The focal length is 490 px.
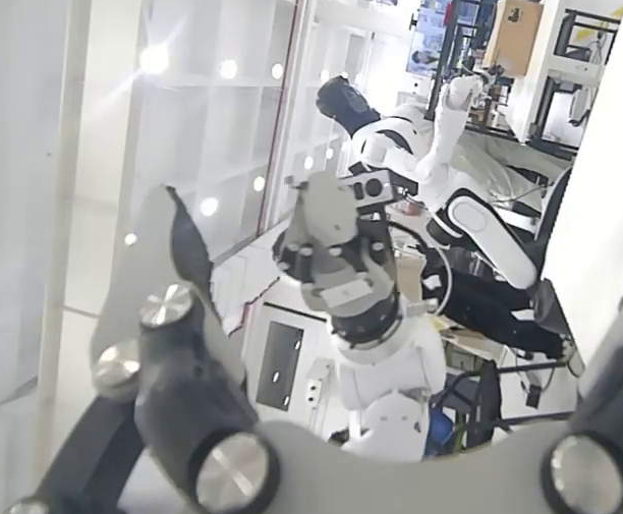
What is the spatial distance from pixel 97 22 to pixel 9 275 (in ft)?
5.850

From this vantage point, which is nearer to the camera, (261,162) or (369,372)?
(369,372)

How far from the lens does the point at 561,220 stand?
58.7cm

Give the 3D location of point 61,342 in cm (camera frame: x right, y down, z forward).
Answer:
(-179.6, 57.8, 423.7)

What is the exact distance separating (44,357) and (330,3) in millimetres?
4195

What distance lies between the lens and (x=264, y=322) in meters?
5.519

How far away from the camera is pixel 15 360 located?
4.070m

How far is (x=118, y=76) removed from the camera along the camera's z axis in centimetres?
327.6

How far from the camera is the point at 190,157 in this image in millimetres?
4561

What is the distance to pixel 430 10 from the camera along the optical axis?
13.458 ft

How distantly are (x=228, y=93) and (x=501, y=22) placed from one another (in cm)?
359.0

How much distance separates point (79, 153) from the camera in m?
3.562

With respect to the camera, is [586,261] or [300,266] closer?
[300,266]

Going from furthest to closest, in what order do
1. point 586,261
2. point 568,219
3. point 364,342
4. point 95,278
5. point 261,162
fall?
point 261,162, point 95,278, point 568,219, point 586,261, point 364,342

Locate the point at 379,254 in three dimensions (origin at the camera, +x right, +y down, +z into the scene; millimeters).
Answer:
(57, -3, 357)

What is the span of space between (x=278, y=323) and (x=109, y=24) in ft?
11.007

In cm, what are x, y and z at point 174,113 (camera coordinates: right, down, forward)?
(-111.3, -125.6, 414.8)

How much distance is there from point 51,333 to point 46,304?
8.98 inches

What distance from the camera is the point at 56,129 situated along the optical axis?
3.493 meters

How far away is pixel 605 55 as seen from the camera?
1.893 meters

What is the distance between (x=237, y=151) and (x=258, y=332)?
2.001 meters

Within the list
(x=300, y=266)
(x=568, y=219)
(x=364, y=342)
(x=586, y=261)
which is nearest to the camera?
(x=300, y=266)

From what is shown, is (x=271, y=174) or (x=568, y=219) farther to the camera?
(x=271, y=174)
